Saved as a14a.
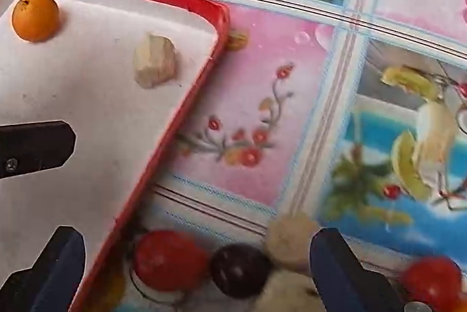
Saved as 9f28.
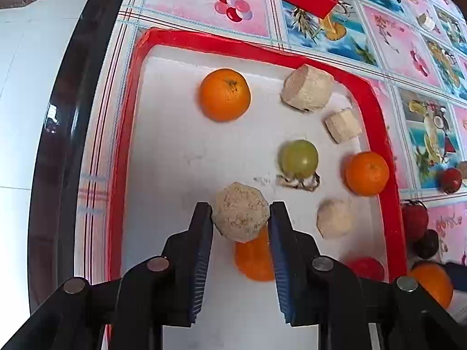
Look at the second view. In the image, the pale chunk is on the right.
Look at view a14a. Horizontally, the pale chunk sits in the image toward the left.
